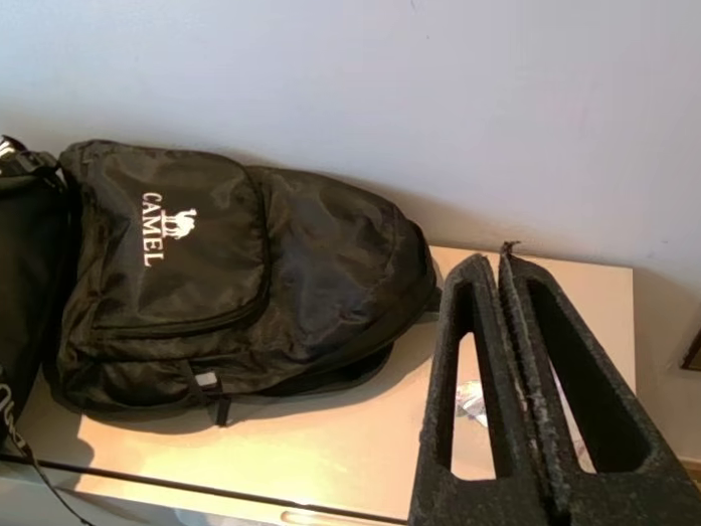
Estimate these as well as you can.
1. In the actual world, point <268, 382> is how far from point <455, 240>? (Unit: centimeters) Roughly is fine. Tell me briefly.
Taking depth into account, point <268, 382> and point <455, 240> are 32 centimeters apart.
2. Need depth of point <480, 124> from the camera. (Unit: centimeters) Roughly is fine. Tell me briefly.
The estimated depth of point <480, 124> from the camera is 69 centimeters.
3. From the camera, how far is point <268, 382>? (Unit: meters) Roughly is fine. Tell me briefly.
The estimated depth of point <268, 382> from the camera is 0.69 meters.
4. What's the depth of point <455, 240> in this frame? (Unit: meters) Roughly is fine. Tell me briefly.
Seen from the camera, point <455, 240> lies at a depth of 0.86 meters.
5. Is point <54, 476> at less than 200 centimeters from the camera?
yes
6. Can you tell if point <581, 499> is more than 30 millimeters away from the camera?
yes
